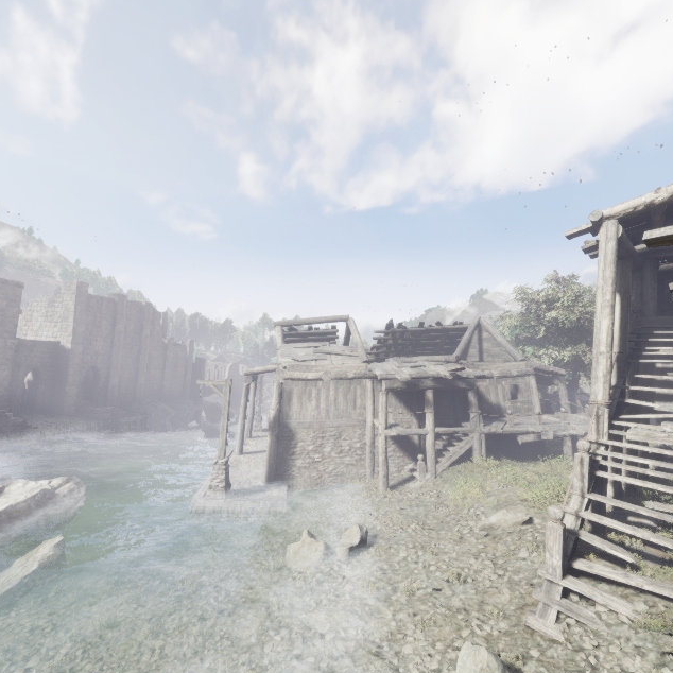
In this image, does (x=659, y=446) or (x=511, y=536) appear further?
(x=659, y=446)

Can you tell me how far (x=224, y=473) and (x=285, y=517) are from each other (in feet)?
10.9

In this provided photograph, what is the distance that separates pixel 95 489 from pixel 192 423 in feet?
71.1

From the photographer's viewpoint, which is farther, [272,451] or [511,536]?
[272,451]

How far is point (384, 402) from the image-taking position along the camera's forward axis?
628 inches

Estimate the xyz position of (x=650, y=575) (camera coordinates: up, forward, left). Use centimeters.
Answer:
(-481, 679, -628)

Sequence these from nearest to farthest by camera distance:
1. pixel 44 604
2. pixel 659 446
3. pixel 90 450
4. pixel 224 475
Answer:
pixel 44 604 → pixel 224 475 → pixel 659 446 → pixel 90 450

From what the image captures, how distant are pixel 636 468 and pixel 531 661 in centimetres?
504

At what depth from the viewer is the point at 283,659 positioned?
21.4 ft

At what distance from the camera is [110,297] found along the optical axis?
37.2m

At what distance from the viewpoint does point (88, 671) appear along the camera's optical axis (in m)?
6.66

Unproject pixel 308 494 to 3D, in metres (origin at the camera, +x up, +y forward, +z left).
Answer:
(-7.71, 16.48, 1.36)

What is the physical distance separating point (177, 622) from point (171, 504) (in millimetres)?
8880

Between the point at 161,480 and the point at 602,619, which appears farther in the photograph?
the point at 161,480

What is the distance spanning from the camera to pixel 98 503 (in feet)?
50.8

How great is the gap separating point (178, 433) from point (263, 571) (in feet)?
91.3

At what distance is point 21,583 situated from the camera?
9.11 m

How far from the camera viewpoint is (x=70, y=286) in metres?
32.3

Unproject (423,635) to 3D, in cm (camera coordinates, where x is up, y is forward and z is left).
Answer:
(-589, 665, -170)

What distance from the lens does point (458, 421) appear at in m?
18.0

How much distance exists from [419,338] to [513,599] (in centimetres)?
1878

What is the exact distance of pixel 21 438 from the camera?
78.4 feet

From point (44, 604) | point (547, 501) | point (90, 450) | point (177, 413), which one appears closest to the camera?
point (44, 604)
